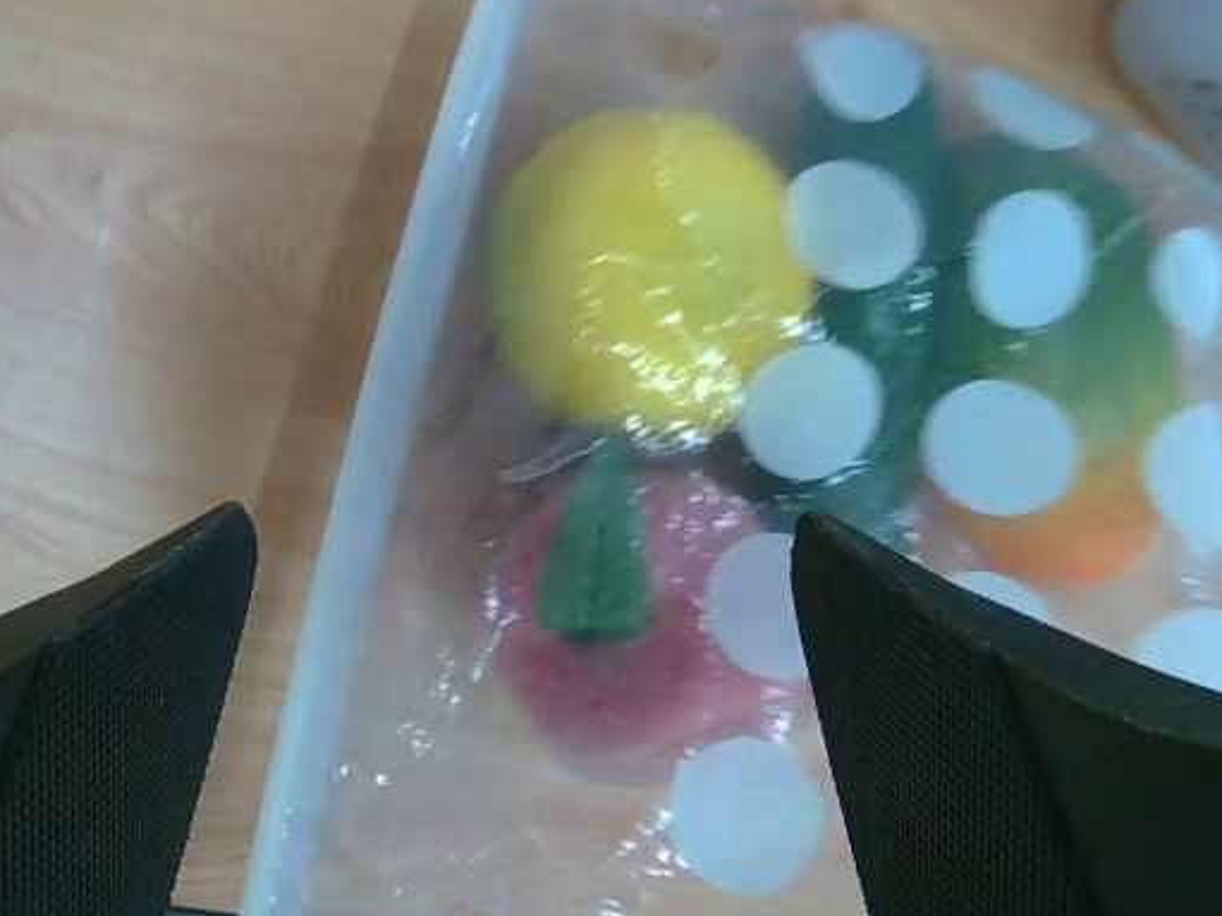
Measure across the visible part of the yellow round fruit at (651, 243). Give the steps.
True size ≈ 7.1 cm
Edge pixels: (651, 108), (651, 441)
Size in the image = 441 - 108 = 333 px
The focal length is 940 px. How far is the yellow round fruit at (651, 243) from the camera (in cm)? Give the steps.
Depth = focal length * true size / size in the image = 940 * 7.1 / 333 = 20.0 cm
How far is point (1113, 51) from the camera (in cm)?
27.3
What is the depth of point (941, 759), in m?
0.096
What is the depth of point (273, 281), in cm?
21.9
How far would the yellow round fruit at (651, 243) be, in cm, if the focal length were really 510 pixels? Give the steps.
Depth = focal length * true size / size in the image = 510 * 7.1 / 333 = 10.9 cm
